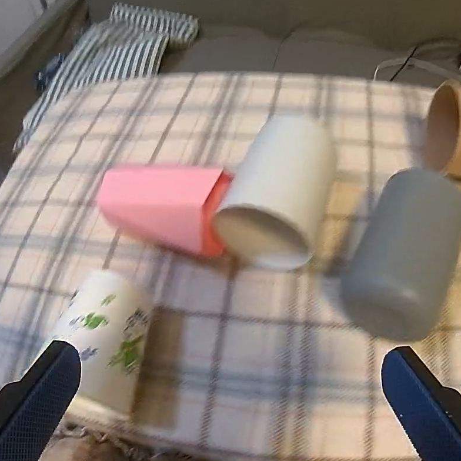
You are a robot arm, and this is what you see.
Please state where the white paper cup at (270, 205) is relative to the camera as three numbers (x, y, z) in centimetres, using axes x right, y up, z forward.
2.2, 2.1, 21.4

